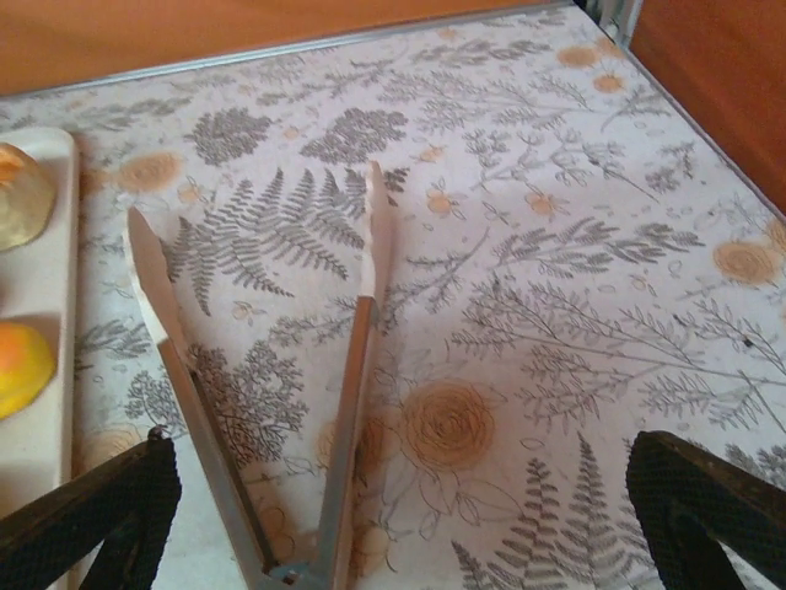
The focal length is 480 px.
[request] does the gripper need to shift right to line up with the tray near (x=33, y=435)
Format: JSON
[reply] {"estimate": false}
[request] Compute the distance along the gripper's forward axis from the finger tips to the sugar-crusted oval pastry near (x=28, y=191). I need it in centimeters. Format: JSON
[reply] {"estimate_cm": 18.8}
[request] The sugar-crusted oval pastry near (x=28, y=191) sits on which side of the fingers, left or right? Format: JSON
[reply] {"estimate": "left"}
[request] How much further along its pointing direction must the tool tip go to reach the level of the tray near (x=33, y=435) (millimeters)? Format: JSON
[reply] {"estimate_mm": 84}
